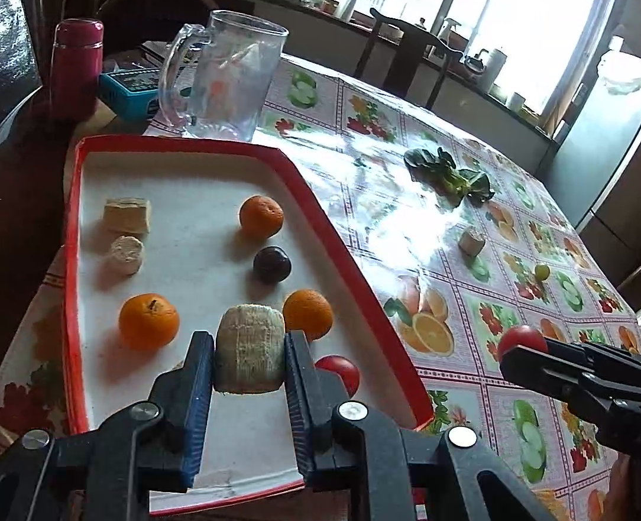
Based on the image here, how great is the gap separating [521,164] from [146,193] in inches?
81.54

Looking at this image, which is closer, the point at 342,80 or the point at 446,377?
the point at 446,377

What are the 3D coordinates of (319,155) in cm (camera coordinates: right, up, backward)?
(0.1, 13.5, -45.7)

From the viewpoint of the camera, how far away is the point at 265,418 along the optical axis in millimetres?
199

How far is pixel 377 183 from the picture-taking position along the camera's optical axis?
0.468 meters

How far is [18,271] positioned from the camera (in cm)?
20.5

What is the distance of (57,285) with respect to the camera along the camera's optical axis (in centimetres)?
19.5

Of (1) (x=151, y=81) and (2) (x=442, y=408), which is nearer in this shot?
(2) (x=442, y=408)

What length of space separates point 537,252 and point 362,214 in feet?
1.252

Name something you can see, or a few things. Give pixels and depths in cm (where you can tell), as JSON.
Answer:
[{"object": "red-rimmed tray", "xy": [74, 274], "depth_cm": 18.7}, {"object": "dark plum", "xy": [271, 264], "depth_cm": 26.3}, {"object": "red tomato", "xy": [339, 372]}, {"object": "clear mug", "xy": [221, 76]}]

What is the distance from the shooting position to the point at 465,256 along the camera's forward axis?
0.441 metres

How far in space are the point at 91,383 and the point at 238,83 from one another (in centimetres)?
29.5

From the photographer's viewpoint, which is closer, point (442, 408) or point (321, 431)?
point (321, 431)

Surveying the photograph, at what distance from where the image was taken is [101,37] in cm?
32.6

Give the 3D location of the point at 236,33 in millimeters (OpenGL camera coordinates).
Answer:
(-68, 207, -280)

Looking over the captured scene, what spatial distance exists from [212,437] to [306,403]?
12.2cm

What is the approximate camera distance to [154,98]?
359 mm

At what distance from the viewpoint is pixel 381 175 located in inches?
19.27
